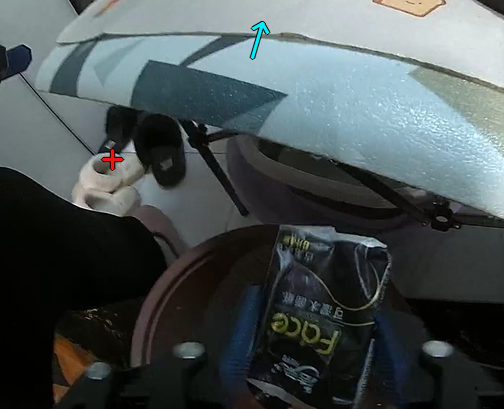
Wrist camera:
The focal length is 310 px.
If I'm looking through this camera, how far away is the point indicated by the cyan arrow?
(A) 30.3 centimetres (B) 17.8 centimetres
B
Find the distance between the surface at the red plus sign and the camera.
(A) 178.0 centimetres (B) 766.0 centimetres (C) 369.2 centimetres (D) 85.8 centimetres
D
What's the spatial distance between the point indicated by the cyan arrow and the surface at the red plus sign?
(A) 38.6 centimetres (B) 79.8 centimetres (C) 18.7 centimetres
B
